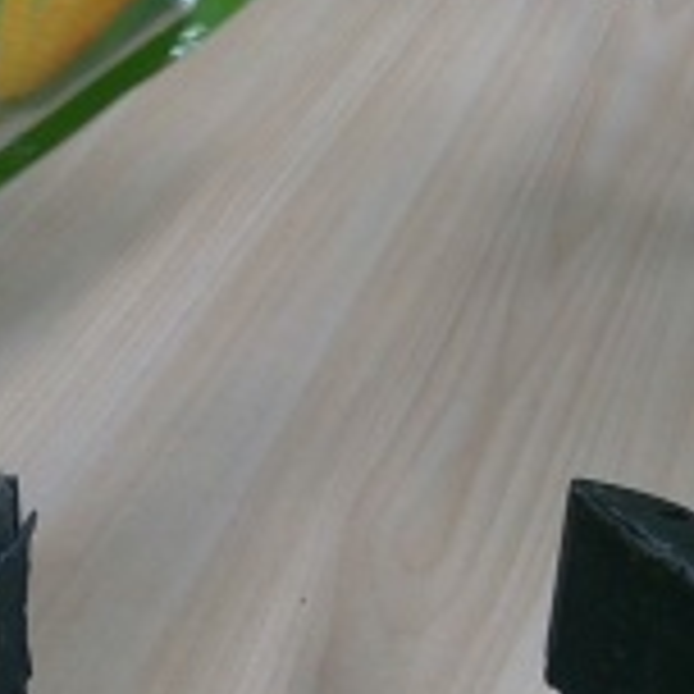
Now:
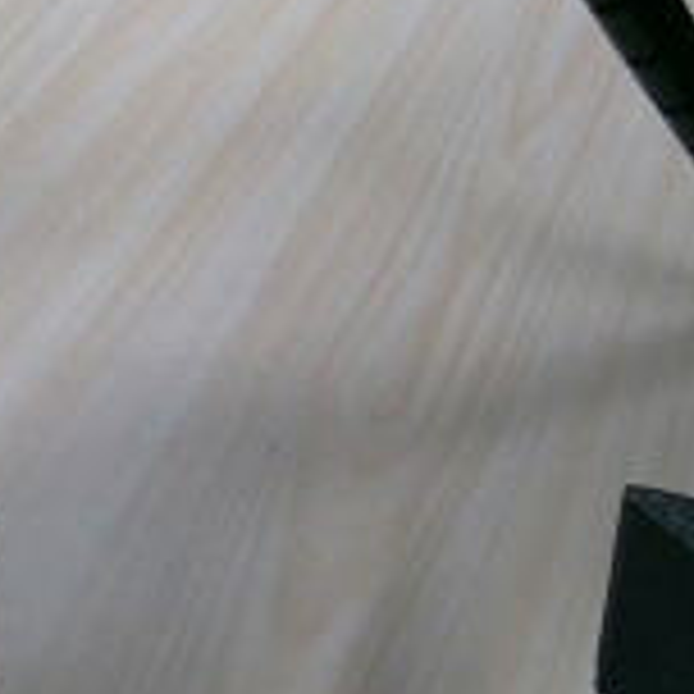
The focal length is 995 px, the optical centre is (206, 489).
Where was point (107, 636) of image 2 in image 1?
out of view
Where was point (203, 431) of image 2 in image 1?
[230, 575]
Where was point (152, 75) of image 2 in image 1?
[186, 165]
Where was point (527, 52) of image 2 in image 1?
[570, 162]
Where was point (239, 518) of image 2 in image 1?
[266, 678]
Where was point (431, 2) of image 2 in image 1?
[473, 101]
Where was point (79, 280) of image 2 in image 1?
[105, 395]
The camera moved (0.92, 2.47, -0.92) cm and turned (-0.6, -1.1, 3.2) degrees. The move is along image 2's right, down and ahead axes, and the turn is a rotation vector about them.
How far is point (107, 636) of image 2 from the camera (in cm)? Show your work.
In image 1: out of view, so can't triangulate
Estimated depth ≈ 16.4 cm
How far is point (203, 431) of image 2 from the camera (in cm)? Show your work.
In image 1: (230, 575)
Lens distortion: small
Without the rotation = (230, 575) rotated by (0.6, 1.1, -3.2) degrees = (254, 563)
Parallax in y = 563 − 431 = 132 px
Pixels from centre = 563 − 489 = 74 px
Depth = (focal length × move down − pixels from centre × move ahead) / parallax = (995 × 2.47 − 74 × (-0.92)) / 132 = (2457.65 − (-68.08)) / 132 = 2525.73 / 132 = 19.1 cm
